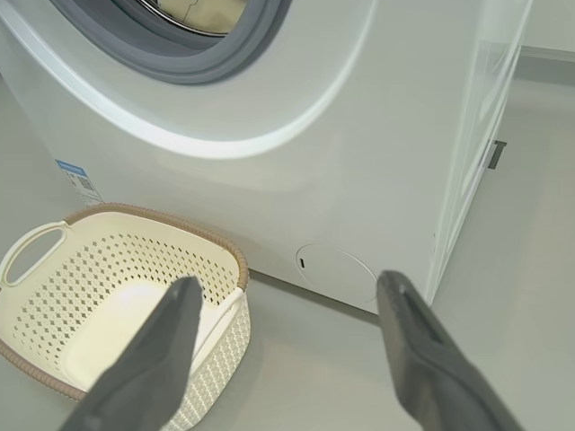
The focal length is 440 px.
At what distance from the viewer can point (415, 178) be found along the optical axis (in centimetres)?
36.4

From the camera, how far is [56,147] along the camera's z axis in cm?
65.8

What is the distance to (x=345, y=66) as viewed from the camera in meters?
0.331

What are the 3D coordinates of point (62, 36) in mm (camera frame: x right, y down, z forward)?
(-249, -198, 497)

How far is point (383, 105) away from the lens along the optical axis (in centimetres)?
33.3

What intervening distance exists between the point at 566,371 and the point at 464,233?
0.748 ft

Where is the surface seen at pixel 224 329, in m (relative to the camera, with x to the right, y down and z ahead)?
(-0.061, 0.111, 0.428)

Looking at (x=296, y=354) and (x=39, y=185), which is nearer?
(x=296, y=354)

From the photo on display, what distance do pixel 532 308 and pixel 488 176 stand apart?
0.252 meters

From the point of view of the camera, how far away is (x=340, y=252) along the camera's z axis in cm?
49.2

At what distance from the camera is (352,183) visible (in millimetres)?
405

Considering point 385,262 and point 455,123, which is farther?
point 385,262

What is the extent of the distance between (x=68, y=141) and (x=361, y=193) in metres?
0.434

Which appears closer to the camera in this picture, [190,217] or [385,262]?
[385,262]

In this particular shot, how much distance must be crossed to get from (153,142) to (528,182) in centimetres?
57.8

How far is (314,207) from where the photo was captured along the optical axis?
0.457 metres

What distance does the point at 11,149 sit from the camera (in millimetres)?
1006

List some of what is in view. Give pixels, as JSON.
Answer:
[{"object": "basket", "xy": [22, 356]}]
